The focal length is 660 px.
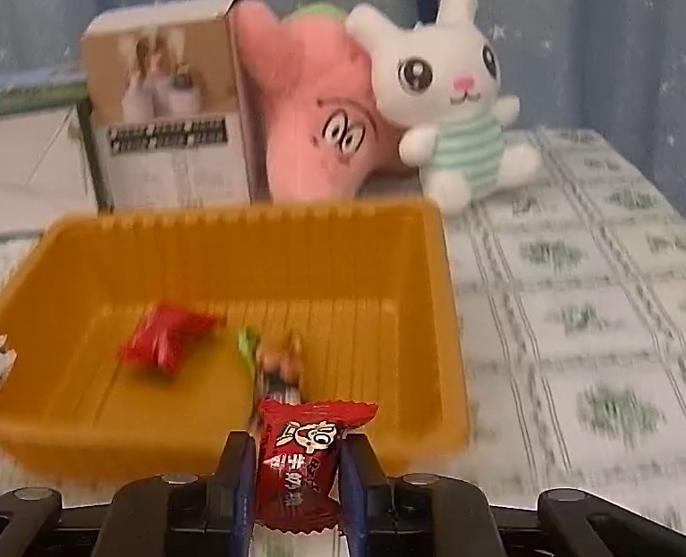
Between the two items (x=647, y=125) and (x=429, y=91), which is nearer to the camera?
(x=429, y=91)

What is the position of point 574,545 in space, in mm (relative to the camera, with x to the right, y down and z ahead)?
(30, 33, 76)

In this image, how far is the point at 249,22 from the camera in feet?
1.740

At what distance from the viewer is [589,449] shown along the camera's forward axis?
33.1 cm

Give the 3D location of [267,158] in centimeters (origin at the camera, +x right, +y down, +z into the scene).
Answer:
(-6.6, -10.7, 58.6)

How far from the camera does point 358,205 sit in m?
0.432

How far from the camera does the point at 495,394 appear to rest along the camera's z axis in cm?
37.2

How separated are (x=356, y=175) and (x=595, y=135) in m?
0.324

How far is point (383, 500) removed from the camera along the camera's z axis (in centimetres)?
9.9

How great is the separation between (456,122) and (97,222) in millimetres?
292

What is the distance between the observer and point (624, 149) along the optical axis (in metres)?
0.773

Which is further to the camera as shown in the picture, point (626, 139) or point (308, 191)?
point (626, 139)

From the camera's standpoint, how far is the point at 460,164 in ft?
1.769

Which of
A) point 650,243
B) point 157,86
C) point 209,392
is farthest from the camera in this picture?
point 157,86

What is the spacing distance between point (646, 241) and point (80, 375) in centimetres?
43.2

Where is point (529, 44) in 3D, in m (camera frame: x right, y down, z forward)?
(0.208, -0.258, 0.688)

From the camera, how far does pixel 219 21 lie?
20.18 inches

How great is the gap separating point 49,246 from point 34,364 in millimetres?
87

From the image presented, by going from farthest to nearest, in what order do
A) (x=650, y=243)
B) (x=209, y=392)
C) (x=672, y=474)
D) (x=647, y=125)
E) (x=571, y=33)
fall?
(x=647, y=125) → (x=571, y=33) → (x=650, y=243) → (x=209, y=392) → (x=672, y=474)

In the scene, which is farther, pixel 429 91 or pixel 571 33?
pixel 571 33

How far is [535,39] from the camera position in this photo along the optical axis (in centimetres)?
68.4

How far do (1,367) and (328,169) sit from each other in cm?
37.7

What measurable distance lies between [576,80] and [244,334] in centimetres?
52.7
